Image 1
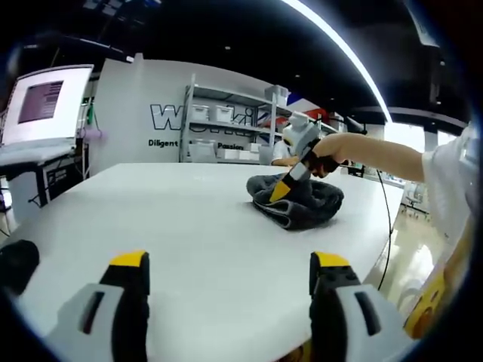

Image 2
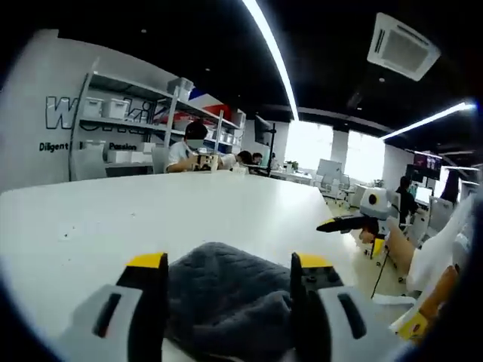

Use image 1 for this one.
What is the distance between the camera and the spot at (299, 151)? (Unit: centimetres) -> 32.8 cm
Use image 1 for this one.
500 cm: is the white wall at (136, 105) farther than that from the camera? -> no
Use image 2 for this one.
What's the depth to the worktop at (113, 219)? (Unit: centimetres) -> 35.5 cm
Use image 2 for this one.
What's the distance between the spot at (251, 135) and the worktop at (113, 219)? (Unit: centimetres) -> 537.1 cm
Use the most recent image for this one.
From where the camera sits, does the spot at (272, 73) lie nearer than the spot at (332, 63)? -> no
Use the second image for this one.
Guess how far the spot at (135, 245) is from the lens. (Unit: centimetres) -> 28.0 cm
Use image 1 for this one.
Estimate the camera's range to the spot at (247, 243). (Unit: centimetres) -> 22.6 cm
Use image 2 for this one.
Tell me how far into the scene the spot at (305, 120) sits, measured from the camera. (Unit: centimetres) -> 510.1 cm
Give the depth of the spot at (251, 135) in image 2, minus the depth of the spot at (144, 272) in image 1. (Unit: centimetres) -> 529.2 cm
